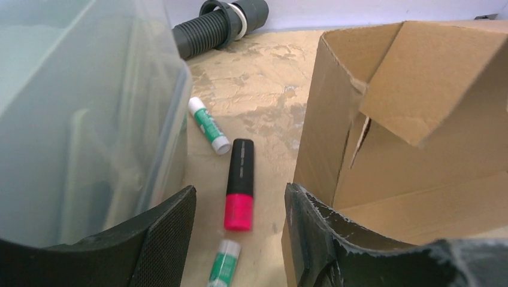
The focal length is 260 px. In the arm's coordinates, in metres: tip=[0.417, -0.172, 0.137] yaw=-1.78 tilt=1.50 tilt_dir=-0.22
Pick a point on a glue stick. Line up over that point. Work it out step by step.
Glue stick: pixel (226, 258)
Where the gripper would land: (238, 243)
Gap right in the image ≈ -0.009 m
Gap up in the image ≈ -0.013 m
Image right, in the arm's axes = (cos(yaw), sin(yaw)) = (cos(-1.78), sin(-1.78)) = (-0.208, -0.978)
Image up, in the arm's axes = (-sin(yaw), cos(yaw)) = (0.978, -0.208)
Move = gap right * image right + gap up * image up = -0.009 * (-0.208, -0.978) + (-0.013) * (0.978, -0.208) = (-0.011, 0.012) m
Target = tip + move = (0.417, -0.172) + (-0.011, 0.012) = (0.406, -0.160) m
Length of the move = sqrt((-0.011)^2 + 0.012^2) = 0.016 m
Lined up before the move (within 0.02 m)? 0.016 < 0.02, so yes
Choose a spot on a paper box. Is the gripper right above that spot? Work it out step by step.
Paper box: pixel (402, 161)
Where the gripper would land: (238, 243)
Gap right in the image ≈ 0.154 m
Gap up in the image ≈ 0.068 m
Image right, in the arm's axes = (cos(yaw), sin(yaw)) = (cos(-1.78), sin(-1.78)) = (-0.208, -0.978)
Image up, in the arm's axes = (-sin(yaw), cos(yaw)) = (0.978, -0.208)
Move = gap right * image right + gap up * image up = 0.154 * (-0.208, -0.978) + 0.068 * (0.978, -0.208) = (0.034, -0.165) m
Target = tip + move = (0.417, -0.172) + (0.034, -0.165) = (0.451, -0.337) m
Length of the move = sqrt(0.034^2 + (-0.165)^2) = 0.168 m
Lined up (within 0.02 m)? 0.168 >= 0.02, so no
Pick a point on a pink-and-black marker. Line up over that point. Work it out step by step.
Pink-and-black marker: pixel (240, 179)
Where the gripper would land: (238, 243)
Gap right in the image ≈ -0.001 m
Gap up in the image ≈ 0.064 m
Image right, in the arm's axes = (cos(yaw), sin(yaw)) = (cos(-1.78), sin(-1.78)) = (-0.208, -0.978)
Image up, in the arm's axes = (-sin(yaw), cos(yaw)) = (0.978, -0.208)
Move = gap right * image right + gap up * image up = -0.001 * (-0.208, -0.978) + 0.064 * (0.978, -0.208) = (0.063, -0.012) m
Target = tip + move = (0.417, -0.172) + (0.063, -0.012) = (0.480, -0.184) m
Length of the move = sqrt(0.063^2 + (-0.012)^2) = 0.064 m
Lined up before the move (within 0.02 m)? 0.064 >= 0.02, so no
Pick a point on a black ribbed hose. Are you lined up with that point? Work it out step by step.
Black ribbed hose: pixel (210, 31)
Where the gripper would land: (238, 243)
Gap right in the image ≈ -0.055 m
Gap up in the image ≈ 0.286 m
Image right, in the arm's axes = (cos(yaw), sin(yaw)) = (cos(-1.78), sin(-1.78)) = (-0.208, -0.978)
Image up, in the arm's axes = (-sin(yaw), cos(yaw)) = (0.978, -0.208)
Move = gap right * image right + gap up * image up = -0.055 * (-0.208, -0.978) + 0.286 * (0.978, -0.208) = (0.291, -0.006) m
Target = tip + move = (0.417, -0.172) + (0.291, -0.006) = (0.708, -0.178) m
Length of the move = sqrt(0.291^2 + (-0.006)^2) = 0.291 m
Lined up (within 0.02 m)? 0.291 >= 0.02, so no
